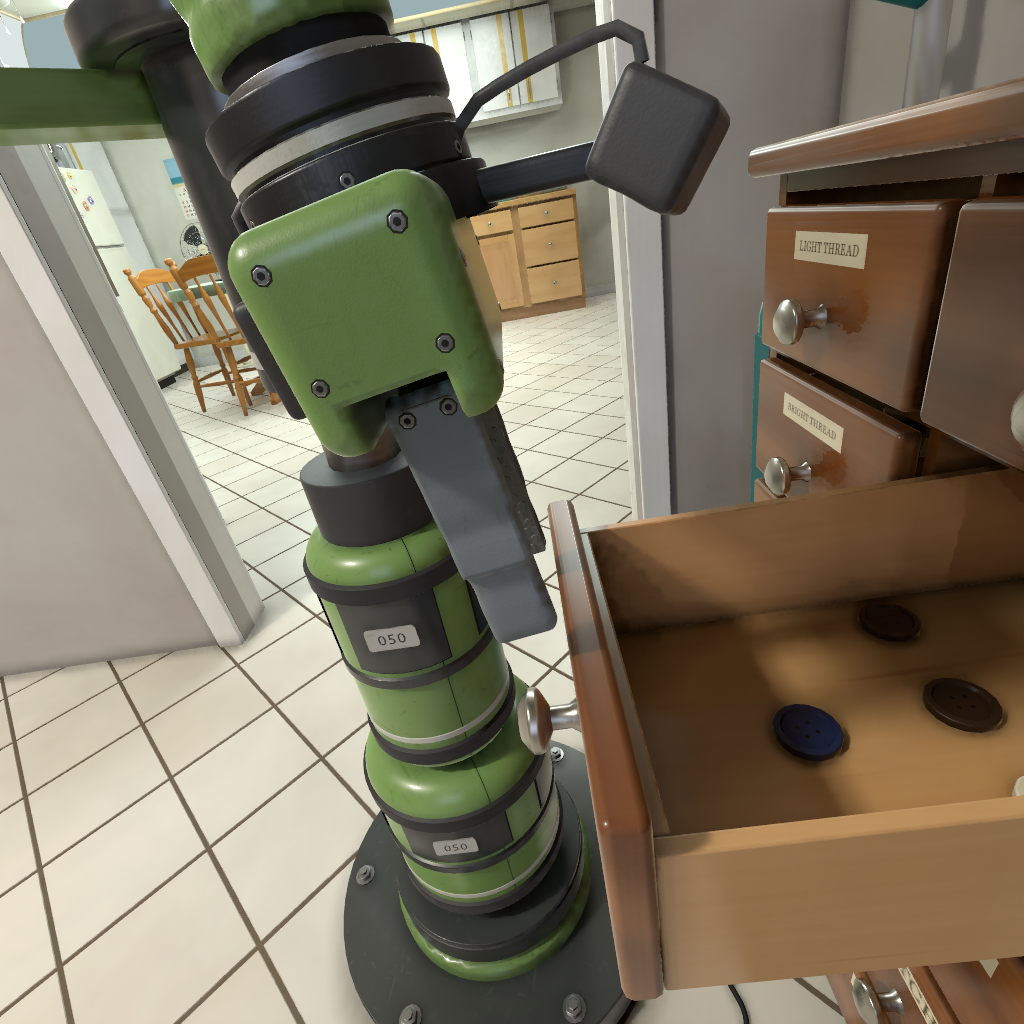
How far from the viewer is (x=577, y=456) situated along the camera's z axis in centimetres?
201.5

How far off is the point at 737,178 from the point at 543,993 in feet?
3.89

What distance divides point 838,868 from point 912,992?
373 millimetres

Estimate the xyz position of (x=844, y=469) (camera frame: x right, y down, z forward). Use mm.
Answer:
(222, -28, 366)

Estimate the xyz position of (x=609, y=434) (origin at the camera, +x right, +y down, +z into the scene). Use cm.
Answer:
(38.3, -30.4, 214.8)

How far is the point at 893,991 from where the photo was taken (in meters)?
0.41

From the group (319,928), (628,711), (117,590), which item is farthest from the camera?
(117,590)

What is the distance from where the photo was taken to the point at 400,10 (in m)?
3.81

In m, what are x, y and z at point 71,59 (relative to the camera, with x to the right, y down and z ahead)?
(-3.119, -3.204, 3.875)

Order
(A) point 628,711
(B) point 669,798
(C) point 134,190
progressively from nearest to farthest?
(A) point 628,711 < (B) point 669,798 < (C) point 134,190

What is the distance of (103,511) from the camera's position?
1188 millimetres

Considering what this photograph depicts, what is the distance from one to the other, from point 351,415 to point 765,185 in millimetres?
1054

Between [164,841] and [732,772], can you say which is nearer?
[732,772]

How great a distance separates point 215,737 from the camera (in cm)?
110.1

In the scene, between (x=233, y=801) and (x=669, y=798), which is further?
(x=233, y=801)

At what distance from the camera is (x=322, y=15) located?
0.12 m

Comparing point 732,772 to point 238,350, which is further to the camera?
point 238,350

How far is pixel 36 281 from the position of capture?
3.138 feet

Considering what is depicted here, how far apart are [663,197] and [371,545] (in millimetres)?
359

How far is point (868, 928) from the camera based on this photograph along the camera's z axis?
17.4cm

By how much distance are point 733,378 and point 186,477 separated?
1.20 meters

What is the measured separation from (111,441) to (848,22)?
1461 mm

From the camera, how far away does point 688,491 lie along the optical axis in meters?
1.19
